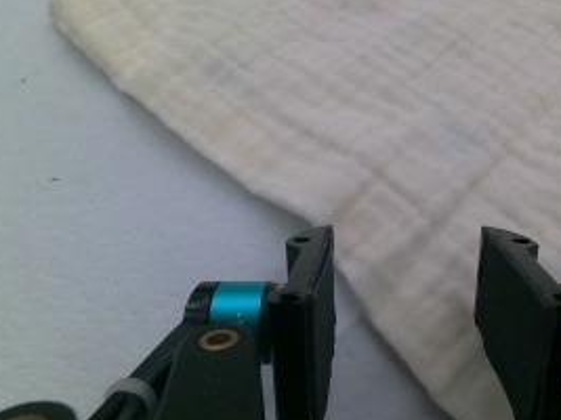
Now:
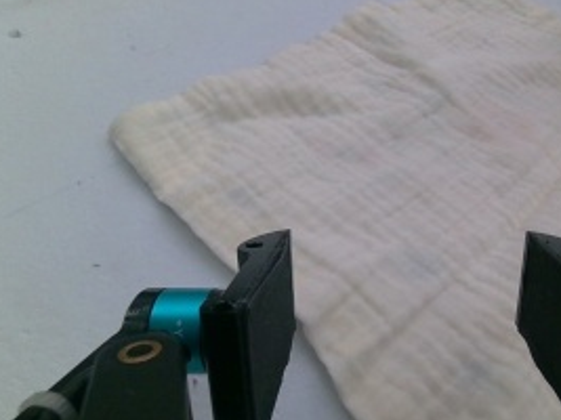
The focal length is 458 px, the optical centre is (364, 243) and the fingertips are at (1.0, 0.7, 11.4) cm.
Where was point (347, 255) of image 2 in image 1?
[364, 131]
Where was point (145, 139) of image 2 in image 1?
[91, 13]
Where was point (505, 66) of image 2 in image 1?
out of view
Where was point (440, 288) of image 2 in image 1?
[489, 164]
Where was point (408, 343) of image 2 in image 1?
[452, 240]
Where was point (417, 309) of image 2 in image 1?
[460, 194]
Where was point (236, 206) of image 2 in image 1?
[214, 85]
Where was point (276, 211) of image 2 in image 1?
[266, 85]
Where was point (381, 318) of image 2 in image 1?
[414, 208]
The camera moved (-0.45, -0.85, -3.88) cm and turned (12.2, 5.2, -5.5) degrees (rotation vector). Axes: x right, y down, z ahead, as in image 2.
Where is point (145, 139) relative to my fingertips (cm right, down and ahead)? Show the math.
Match in image 1: (91, 13)
Lens distortion: small
Corrected for the turn = (91, 13) rotated by (-12.2, -5.2, 5.5) degrees = (77, 90)
Shift in x = 77 - 145 = -68 px
Pixels from centre = 77 - 364 = -287 px
Depth = (focal length × move right - pixels from centre × move ahead) / shift = (458 × (-0.45) - (-287) × (-3.88)) / (-68) = (-206.1 - 1113.56) / (-68) = -1319.66 / (-68) = 19.4 cm
Right of the camera = (x - centre x) × depth / focal length = (145 - 364) × 19.4 / 458 = -9.3 cm
Down from the camera = (y - centre y) × depth / focal length = (139 - 243) × 19.4 / 458 = -4.4 cm
Offset = (right, down, depth) - fingertips = (-9.3, -4.4, 19.4) - (1.0, 0.7, 11.4) = (-10.3, -5.1, 8.0) cm
If I closed now, would that point be between the fingertips? no
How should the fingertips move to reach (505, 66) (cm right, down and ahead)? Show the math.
Match in image 1: out of view, so can't triangulate
Estimated depth ≈ 27.7 cm
Right of the camera = (x - centre x) × depth / focal length = (505 - 364) × 27.7 / 458 = 8.5 cm
Down from the camera = (y - centre y) × depth / focal length = (66 - 243) × 27.7 / 458 = -10.7 cm
Offset = (right, down, depth) - fingertips = (8.5, -10.7, 27.7) - (1.0, 0.7, 11.4) = (7.5, -11.4, 16.3) cm
If I closed now, would that point be between the fingertips? no
